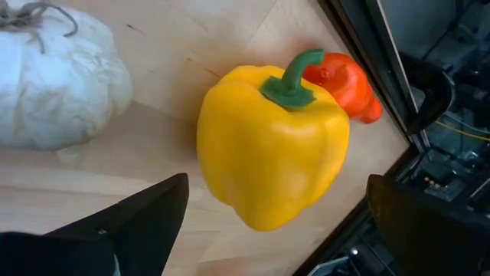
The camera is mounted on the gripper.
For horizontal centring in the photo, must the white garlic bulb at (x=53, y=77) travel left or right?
Right
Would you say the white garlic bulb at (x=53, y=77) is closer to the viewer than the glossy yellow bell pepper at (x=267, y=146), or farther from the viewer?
Closer
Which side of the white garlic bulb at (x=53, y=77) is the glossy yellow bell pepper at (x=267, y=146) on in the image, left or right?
Right
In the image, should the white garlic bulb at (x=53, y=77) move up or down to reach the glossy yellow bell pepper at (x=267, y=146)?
Down
